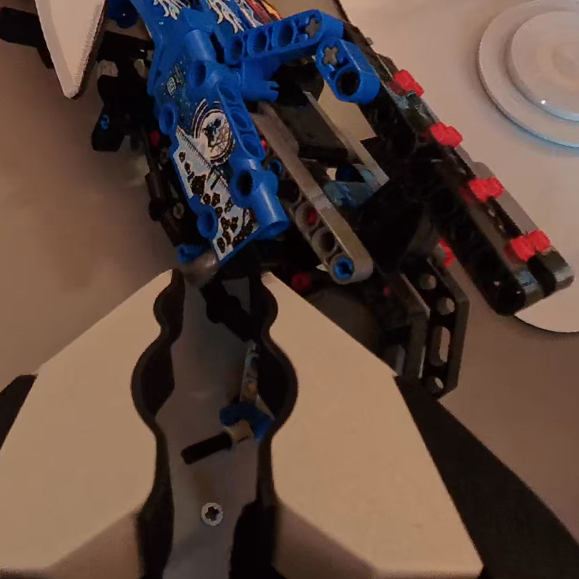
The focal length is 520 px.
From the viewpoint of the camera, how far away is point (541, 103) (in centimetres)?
25.5

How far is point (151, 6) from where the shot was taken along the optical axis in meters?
0.147

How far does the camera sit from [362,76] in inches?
4.88

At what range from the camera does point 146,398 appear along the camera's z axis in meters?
0.094

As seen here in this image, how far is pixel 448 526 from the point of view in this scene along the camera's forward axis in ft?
0.230

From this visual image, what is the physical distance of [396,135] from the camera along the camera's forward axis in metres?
0.125

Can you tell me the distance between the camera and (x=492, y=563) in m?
0.066

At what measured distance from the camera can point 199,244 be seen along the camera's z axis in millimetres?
144

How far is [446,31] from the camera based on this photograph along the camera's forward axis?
0.274 metres
